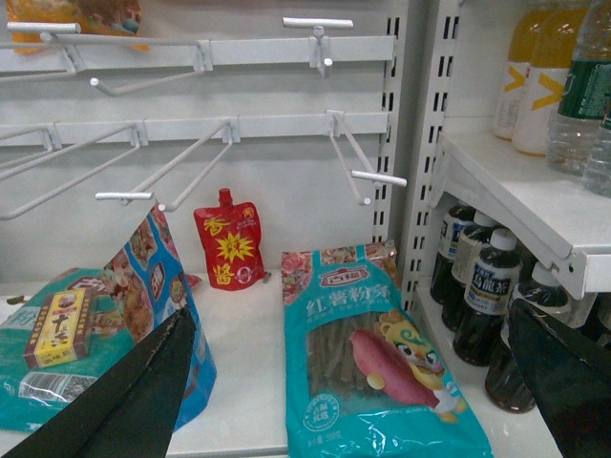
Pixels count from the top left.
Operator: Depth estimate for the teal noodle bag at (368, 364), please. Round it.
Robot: The camera is 18 in from the teal noodle bag at (368, 364).
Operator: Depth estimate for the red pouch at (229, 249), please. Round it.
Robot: The camera is 24 in from the red pouch at (229, 249).
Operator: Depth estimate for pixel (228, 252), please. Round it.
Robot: The camera is 24 in from pixel (228, 252).
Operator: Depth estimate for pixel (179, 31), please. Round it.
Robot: The camera is 20 in from pixel (179, 31).
